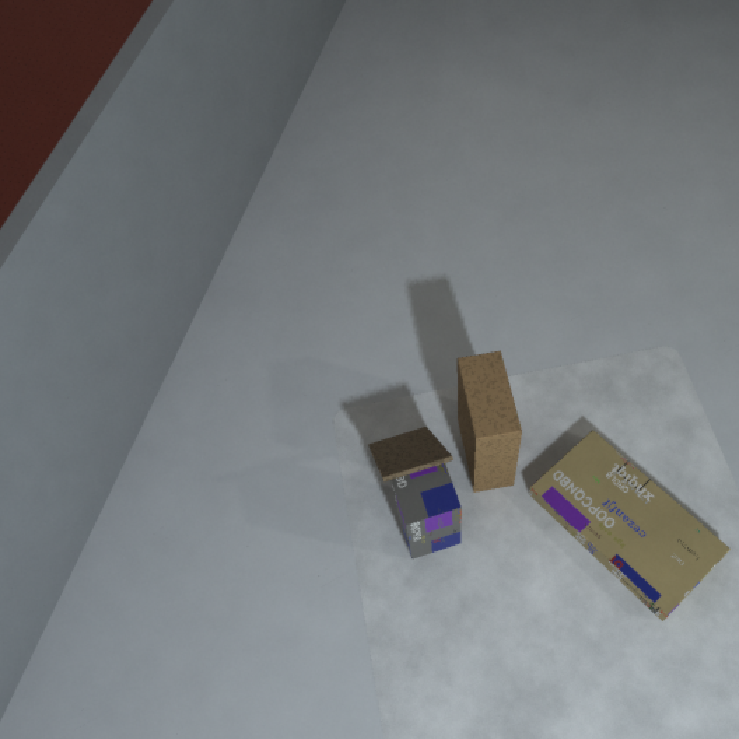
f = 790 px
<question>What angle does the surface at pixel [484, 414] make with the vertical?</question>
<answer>90°</answer>
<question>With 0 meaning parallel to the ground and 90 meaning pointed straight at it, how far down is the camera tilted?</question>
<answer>59°</answer>
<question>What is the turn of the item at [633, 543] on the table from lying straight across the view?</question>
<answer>50°</answer>
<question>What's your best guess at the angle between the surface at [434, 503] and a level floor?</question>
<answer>0°</answer>
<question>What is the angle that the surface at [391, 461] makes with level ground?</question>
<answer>51°</answer>
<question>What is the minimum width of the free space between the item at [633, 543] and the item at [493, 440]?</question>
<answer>2cm</answer>
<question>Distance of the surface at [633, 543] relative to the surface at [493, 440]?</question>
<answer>17cm</answer>
